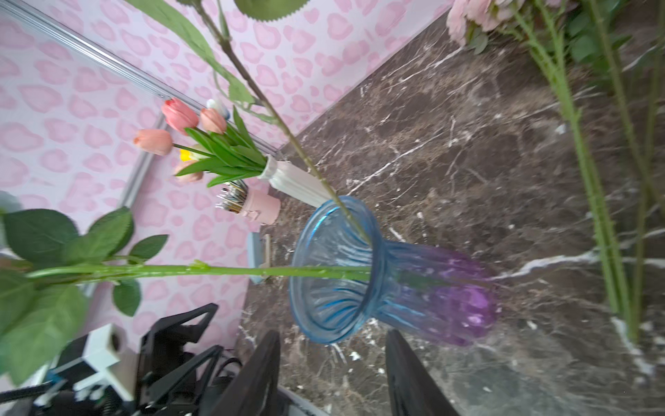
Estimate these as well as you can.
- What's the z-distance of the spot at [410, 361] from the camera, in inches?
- About 2.9 in from the camera.
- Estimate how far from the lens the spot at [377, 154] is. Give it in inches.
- Estimated at 19.7 in.
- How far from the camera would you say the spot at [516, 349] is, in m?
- 0.243 m, roughly.
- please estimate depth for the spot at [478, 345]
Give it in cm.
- Looks like 26.9 cm.
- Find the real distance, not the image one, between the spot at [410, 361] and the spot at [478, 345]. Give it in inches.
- Best guess: 10.4 in.
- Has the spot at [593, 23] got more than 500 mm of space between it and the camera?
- No.
